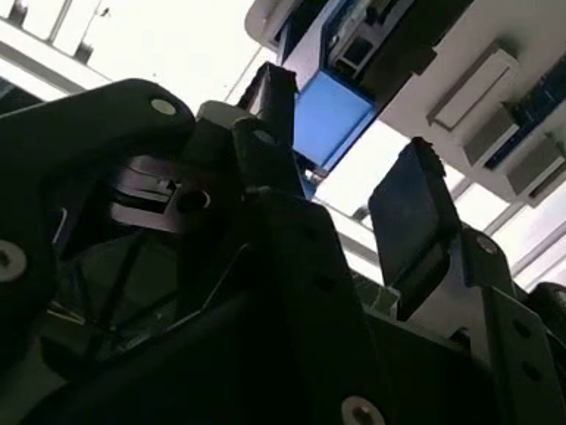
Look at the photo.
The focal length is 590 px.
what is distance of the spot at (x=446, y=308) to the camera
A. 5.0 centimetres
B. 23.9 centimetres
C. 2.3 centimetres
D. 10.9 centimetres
D
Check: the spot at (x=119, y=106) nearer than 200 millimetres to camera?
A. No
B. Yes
B
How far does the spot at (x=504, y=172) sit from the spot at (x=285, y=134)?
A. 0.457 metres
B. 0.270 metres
B
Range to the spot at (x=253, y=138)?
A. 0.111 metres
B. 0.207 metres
A
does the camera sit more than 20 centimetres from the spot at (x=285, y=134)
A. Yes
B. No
B
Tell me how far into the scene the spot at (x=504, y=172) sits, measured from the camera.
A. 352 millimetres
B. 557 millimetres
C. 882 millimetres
A
